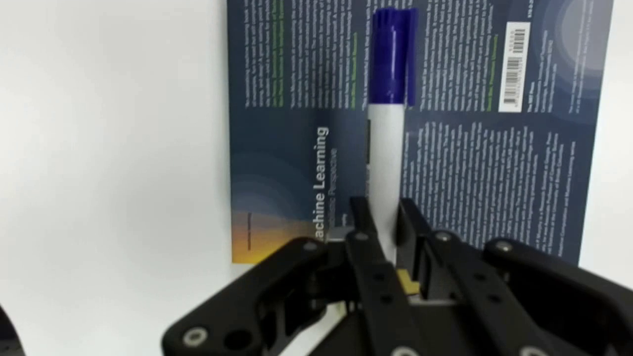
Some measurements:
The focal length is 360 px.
### Is the point at (168, 109) less than 20 inches from the camera?
Yes.

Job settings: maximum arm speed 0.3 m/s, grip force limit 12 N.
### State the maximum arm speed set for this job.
The maximum arm speed is 0.3 m/s.

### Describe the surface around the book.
A plain white surface

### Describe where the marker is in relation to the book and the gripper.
The marker is between the gripper's fingers, in front of the book.

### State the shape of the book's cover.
Rectangular

